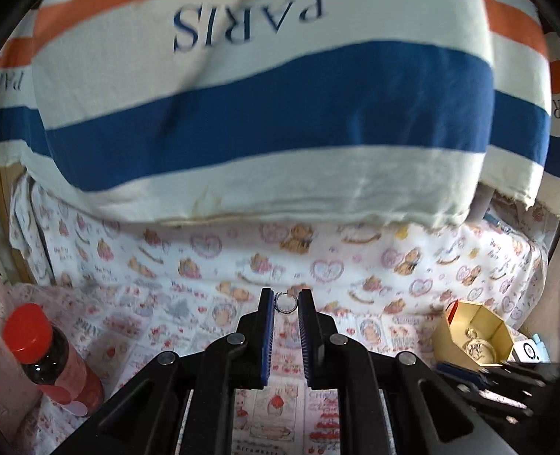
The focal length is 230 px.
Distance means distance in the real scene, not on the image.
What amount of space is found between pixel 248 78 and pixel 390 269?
23.2 cm

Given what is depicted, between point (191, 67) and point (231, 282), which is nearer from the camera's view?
point (191, 67)

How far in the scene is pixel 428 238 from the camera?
0.211 m

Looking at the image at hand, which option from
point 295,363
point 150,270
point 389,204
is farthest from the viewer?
point 150,270

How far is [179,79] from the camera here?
4.78 inches

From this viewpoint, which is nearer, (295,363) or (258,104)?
(258,104)

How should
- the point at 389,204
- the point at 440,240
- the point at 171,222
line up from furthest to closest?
1. the point at 440,240
2. the point at 171,222
3. the point at 389,204

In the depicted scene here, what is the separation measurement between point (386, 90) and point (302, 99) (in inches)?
1.86

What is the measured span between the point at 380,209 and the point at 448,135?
0.061m

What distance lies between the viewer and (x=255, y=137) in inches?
5.18

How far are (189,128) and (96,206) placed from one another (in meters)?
0.114

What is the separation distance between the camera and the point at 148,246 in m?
0.237

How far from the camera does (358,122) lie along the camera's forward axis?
0.343 ft

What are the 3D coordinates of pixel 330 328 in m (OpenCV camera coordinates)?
(0.022, 0.043, 0.088)

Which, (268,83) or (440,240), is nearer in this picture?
(268,83)

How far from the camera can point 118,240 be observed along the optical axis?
0.230 metres

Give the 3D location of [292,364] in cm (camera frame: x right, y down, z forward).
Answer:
(1.2, 13.1, 18.9)

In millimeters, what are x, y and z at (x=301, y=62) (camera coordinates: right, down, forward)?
(13, -101, 111)

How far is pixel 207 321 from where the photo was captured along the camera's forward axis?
0.735ft

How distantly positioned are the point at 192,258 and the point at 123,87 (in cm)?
18.8

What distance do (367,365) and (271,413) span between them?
13.7 centimetres

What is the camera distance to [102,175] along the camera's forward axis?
0.452ft

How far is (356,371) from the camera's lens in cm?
5.9
